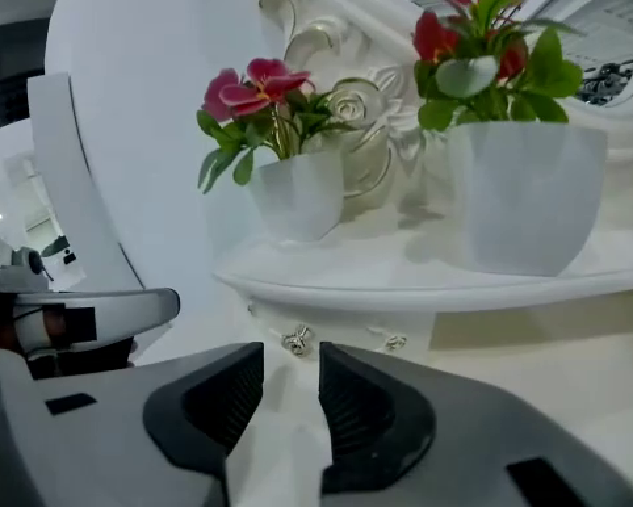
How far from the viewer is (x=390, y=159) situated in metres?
0.170

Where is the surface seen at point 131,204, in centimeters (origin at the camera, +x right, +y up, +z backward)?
(-59.9, 15.7, -47.6)

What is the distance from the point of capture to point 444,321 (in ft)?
0.526

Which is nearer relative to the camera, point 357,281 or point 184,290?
point 357,281

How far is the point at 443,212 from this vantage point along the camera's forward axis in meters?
0.155

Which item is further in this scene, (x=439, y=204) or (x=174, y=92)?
(x=174, y=92)

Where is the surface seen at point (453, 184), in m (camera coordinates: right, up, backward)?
(0.123, 0.059, -0.155)

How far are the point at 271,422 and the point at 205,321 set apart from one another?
16.5 cm

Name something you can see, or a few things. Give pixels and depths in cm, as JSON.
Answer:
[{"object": "low shelf", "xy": [436, 292], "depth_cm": 8.5}]

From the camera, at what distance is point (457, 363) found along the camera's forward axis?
12.7 cm

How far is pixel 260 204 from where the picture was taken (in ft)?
0.505

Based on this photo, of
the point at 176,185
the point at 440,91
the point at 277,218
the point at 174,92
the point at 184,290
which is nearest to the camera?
the point at 440,91

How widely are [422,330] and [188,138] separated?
16.54 inches

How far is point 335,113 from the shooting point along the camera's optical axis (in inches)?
5.73

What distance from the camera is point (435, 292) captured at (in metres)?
0.085

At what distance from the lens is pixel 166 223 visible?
43.6cm

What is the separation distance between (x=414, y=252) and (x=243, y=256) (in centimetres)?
13.4

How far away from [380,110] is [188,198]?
384 mm
